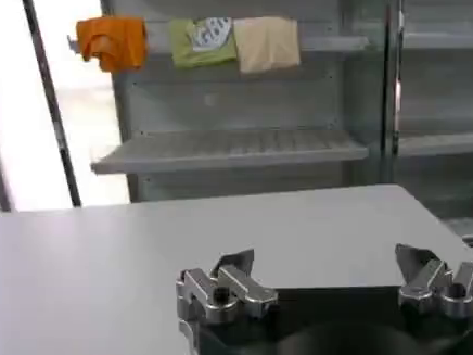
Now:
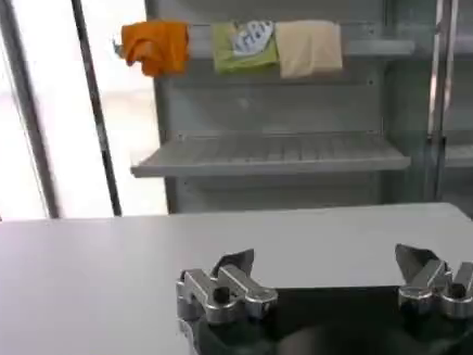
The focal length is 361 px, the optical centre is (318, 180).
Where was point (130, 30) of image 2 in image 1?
[86, 26]
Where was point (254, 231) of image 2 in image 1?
[215, 215]
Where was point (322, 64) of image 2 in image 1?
[280, 60]
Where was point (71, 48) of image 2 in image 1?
[23, 46]
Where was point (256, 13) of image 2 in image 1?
[214, 12]
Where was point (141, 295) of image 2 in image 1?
[107, 273]
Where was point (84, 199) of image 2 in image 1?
[40, 200]
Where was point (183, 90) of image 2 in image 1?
[143, 86]
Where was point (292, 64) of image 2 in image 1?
[251, 60]
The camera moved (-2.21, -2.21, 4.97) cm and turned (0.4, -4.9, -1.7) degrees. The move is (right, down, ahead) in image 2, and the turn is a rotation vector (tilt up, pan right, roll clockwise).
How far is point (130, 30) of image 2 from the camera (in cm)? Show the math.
Match in image 1: (86, 26)
Lens distortion: small
Without the rotation = (86, 26) rotated by (-0.4, 4.9, 1.7) degrees = (132, 30)
Shift in x = 132 - 130 = 2 px, too small to triangulate
Depth by eye: about 102.7 cm
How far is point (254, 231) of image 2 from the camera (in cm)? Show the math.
Match in image 1: (215, 215)
Lens distortion: small
Without the rotation = (215, 215) rotated by (-0.4, 4.9, 1.7) degrees = (247, 214)
Shift in y = 214 - 231 = -17 px
Pixels from centre = 214 - 180 = 34 px
Depth = (focal length * move down - pixels from centre * move ahead) / shift = (361 * (-2.21) - 34 * 4.97) / (-17) = (-797.81 - 168.98) / (-17) = -966.79 / (-17) = 56.9 cm
